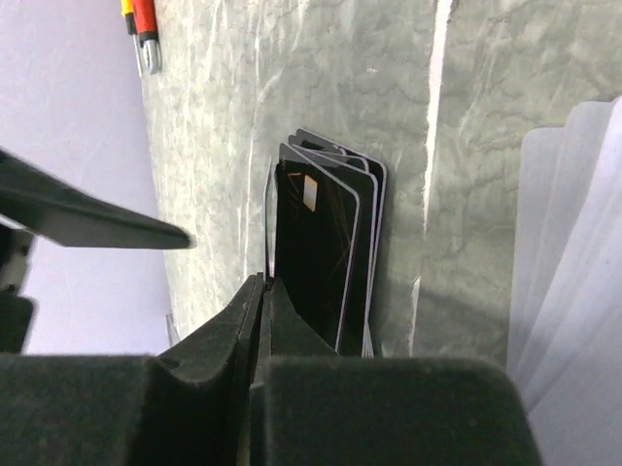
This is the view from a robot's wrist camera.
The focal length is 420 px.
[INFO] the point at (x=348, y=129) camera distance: 0.131 m.
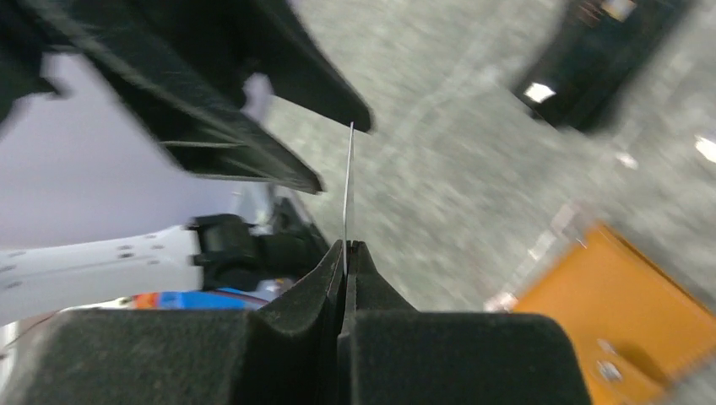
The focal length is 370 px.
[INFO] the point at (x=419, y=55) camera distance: 0.356 m.
